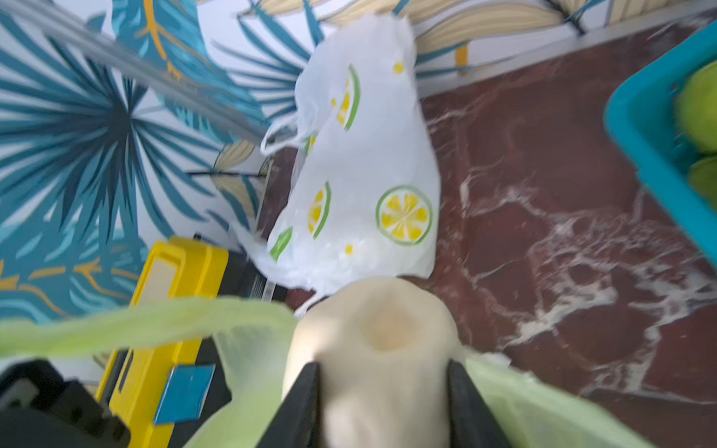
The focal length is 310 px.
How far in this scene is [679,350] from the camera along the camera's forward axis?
0.245m

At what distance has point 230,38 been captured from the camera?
504 millimetres

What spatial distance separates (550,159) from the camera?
343 millimetres

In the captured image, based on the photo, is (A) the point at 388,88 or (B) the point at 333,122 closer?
(A) the point at 388,88

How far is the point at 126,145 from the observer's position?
0.600 metres

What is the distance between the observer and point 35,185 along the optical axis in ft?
1.686

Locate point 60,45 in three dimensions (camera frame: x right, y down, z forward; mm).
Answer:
(-485, -274, 531)

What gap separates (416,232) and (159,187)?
0.538 metres

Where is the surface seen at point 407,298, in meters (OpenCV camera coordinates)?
(0.016, 0.022, 0.104)

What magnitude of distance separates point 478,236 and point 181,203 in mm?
587

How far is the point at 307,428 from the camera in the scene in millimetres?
80

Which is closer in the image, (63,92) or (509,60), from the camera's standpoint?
(509,60)

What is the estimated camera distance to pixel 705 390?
0.232 metres

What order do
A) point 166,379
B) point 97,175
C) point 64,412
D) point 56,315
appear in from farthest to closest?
point 97,175
point 56,315
point 166,379
point 64,412

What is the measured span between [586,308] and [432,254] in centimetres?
15.8

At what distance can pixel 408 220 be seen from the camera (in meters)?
0.353

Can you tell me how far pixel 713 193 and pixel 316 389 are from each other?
0.324 meters

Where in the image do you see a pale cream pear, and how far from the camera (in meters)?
(376,349), 0.091 meters
